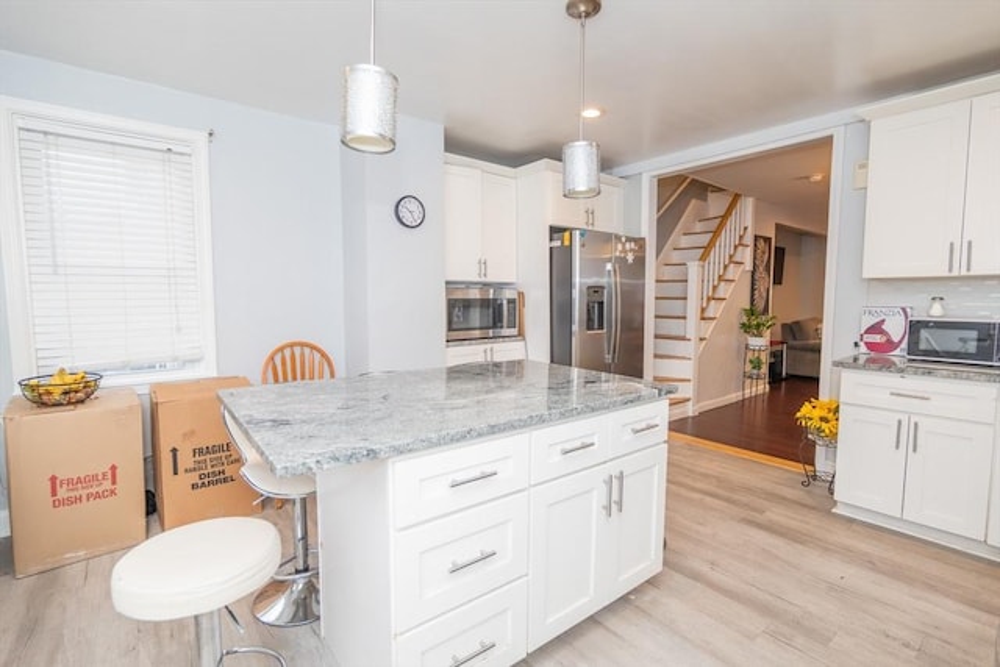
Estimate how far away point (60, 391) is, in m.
2.230
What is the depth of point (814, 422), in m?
3.051
